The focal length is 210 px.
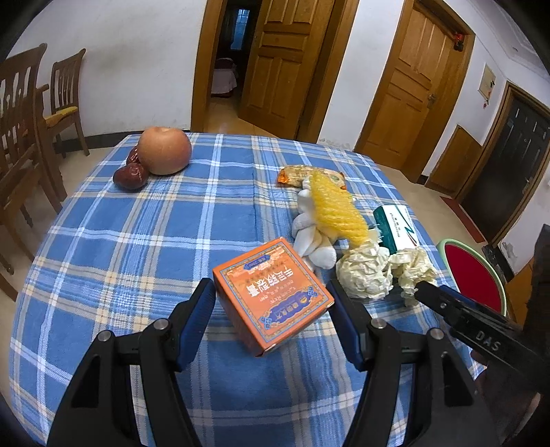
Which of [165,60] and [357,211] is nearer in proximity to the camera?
[357,211]

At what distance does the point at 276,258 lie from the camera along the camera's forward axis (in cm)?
10.8

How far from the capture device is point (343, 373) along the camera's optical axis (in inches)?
5.09

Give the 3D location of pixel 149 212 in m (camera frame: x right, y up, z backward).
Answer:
(-0.136, 0.016, -0.205)

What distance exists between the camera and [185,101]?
1.205 metres

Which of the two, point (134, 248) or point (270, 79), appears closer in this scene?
point (134, 248)

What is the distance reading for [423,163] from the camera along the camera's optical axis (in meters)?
1.767

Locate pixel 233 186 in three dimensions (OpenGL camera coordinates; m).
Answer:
(-0.050, 0.053, -0.264)

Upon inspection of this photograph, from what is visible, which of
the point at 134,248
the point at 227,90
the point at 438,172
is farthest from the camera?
the point at 227,90

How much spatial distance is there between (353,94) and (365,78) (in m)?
0.168

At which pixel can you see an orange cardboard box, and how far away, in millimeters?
[272, 296], 95 millimeters

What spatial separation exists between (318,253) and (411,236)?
13.2cm

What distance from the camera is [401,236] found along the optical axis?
0.207 m

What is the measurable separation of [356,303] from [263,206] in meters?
0.173

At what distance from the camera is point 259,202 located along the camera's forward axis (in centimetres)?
24.8

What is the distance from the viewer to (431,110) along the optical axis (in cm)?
148.3

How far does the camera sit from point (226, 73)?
2.480 meters

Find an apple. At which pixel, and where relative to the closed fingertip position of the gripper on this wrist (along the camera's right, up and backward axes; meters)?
(165, 151), offset (-0.131, 0.127, -0.093)

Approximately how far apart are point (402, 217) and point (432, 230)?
5.298 feet
